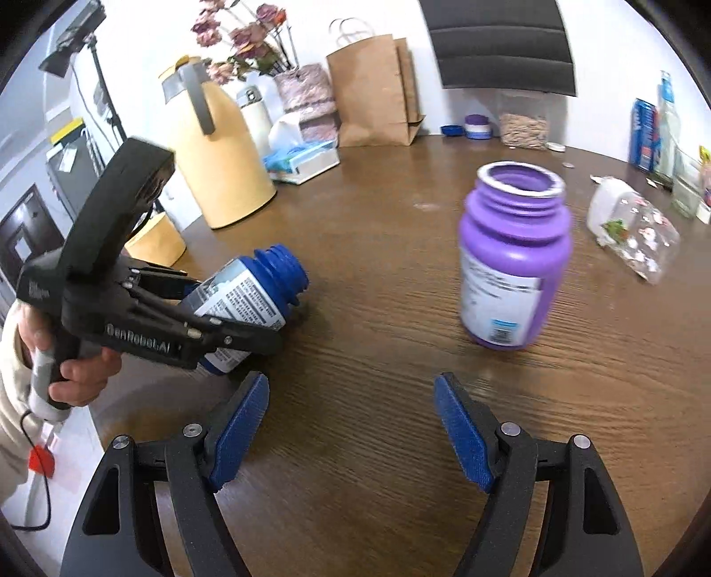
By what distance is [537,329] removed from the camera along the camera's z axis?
0.132 metres

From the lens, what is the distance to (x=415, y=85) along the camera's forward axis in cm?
44.7

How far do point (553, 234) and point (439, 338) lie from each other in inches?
3.88

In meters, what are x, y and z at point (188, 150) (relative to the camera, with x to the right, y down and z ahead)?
(-0.246, -0.226, 0.311)

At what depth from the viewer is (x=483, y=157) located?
370 mm

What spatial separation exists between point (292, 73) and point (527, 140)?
20.43 inches

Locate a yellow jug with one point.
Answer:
[213,151]

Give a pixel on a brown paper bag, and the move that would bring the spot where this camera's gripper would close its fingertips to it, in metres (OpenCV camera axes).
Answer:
(373, 93), offset (0.045, -0.478, 0.329)

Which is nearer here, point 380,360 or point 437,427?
point 437,427

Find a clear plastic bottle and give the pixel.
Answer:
(631, 227)

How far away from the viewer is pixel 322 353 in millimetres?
184

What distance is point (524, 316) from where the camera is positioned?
12.2 centimetres

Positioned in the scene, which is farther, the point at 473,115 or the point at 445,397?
the point at 473,115

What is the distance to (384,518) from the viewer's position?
3.99 inches

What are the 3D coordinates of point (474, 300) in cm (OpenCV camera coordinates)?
(6.6, 0.0, 13.7)

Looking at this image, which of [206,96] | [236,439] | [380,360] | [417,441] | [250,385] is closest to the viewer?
[236,439]

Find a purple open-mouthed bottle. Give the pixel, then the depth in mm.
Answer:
(511,262), 105 mm

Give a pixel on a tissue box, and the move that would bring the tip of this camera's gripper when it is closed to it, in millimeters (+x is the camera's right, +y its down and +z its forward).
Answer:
[302,160], offset (-89, -286, 304)

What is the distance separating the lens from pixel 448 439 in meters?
0.123

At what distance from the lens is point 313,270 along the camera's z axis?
25.5cm

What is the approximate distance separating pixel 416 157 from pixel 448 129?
170mm

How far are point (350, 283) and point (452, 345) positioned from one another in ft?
0.335

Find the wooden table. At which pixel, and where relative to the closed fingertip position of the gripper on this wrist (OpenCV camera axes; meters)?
(378,213), offset (0.029, -0.137, 0.173)
